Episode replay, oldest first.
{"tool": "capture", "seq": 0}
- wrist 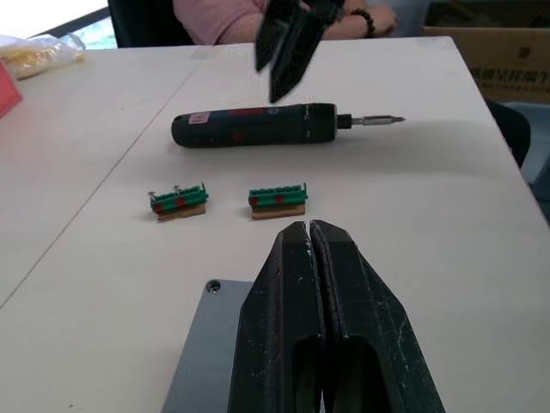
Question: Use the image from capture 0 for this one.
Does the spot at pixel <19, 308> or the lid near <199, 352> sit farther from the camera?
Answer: The spot at pixel <19, 308>

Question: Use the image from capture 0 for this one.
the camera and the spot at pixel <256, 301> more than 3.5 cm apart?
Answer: Yes

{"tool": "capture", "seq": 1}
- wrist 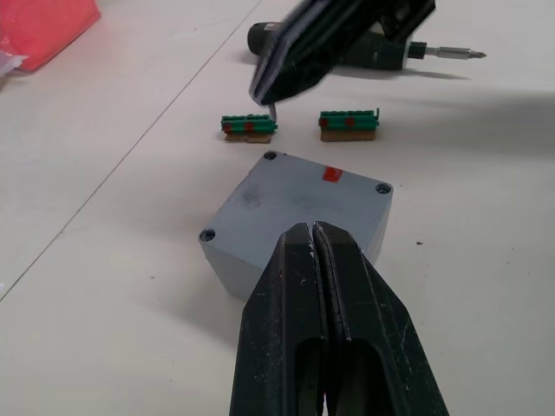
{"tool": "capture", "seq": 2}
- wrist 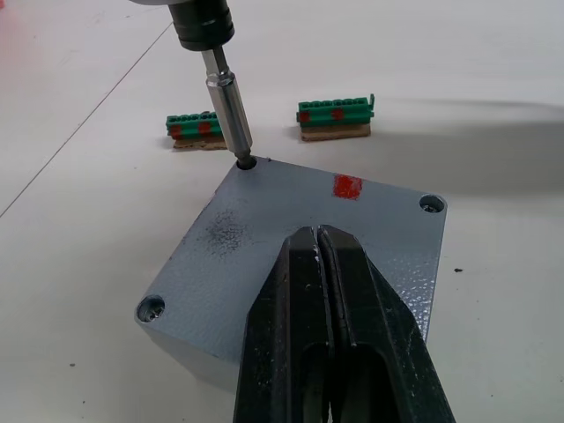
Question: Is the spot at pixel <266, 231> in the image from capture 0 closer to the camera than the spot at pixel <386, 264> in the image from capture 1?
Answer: No

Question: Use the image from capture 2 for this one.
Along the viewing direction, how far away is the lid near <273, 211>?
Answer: About 11.2 cm

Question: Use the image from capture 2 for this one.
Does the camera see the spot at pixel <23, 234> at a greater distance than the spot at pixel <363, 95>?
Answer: No

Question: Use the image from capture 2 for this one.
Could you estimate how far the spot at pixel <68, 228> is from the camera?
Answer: About 19.6 cm

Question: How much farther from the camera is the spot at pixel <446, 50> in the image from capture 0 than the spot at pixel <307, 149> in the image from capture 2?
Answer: 30.1 cm

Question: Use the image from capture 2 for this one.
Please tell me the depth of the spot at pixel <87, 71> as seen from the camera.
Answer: About 31.2 cm

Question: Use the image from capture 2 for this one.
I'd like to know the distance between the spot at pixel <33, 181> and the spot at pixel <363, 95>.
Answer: About 23.4 cm

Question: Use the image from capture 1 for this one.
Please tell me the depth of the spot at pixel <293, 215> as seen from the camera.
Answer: About 16.7 cm

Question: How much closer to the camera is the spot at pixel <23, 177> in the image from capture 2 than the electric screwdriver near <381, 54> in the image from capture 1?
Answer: 9.6 cm

